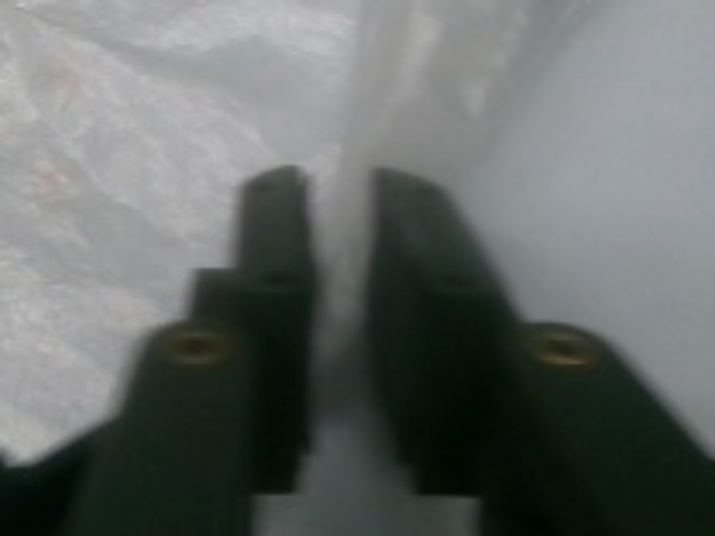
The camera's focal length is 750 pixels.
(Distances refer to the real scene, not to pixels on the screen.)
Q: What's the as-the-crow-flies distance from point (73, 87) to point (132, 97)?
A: 11 mm
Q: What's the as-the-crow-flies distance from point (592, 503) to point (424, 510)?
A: 42 mm
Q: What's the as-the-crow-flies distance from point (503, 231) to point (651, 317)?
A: 30 mm
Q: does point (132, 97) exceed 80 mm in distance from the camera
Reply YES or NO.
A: YES
